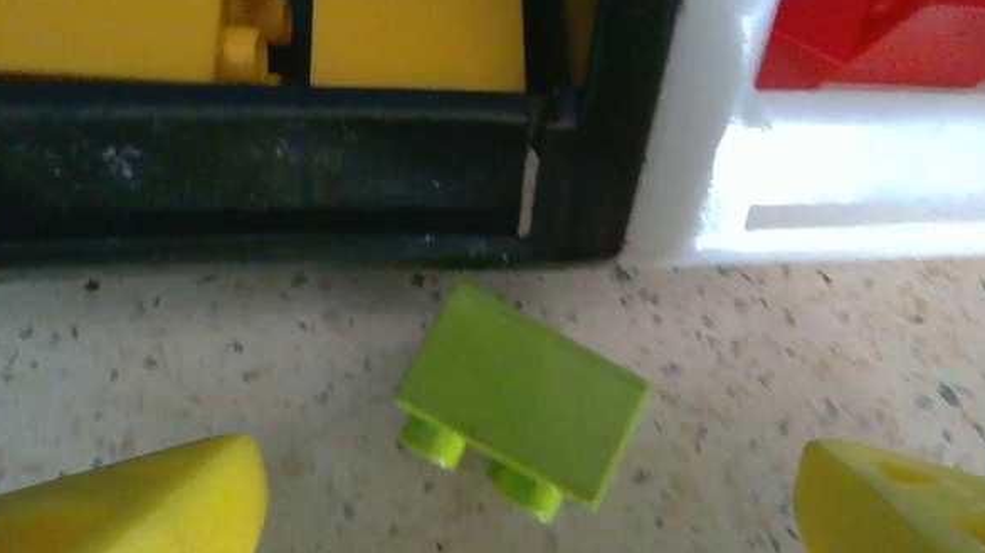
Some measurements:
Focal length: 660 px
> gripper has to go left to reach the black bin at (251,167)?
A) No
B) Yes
B
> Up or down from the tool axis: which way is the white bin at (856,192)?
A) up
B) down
A
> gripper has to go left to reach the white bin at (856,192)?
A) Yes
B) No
B
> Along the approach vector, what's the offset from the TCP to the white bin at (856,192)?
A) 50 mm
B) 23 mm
B
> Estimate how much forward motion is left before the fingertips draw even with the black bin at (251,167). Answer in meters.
0.012 m
